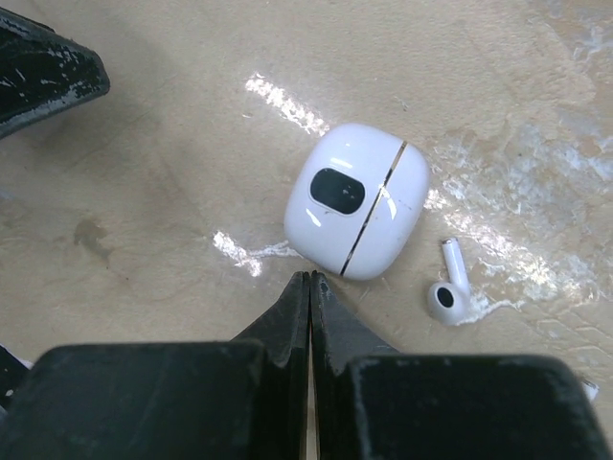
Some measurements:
Input: what's the real distance pixel (x=498, y=219) to pixel (x=370, y=84)
(A) 0.072 m
(B) 0.115 m
Output: A
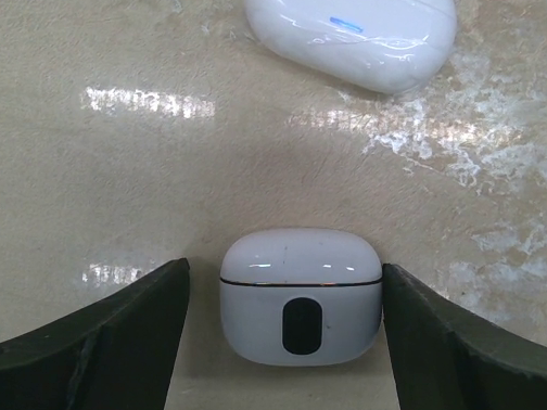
Input: what's the real distance pixel (x=81, y=335) to pixel (x=448, y=61)
(A) 0.137 m
(B) 0.225 m
Output: A
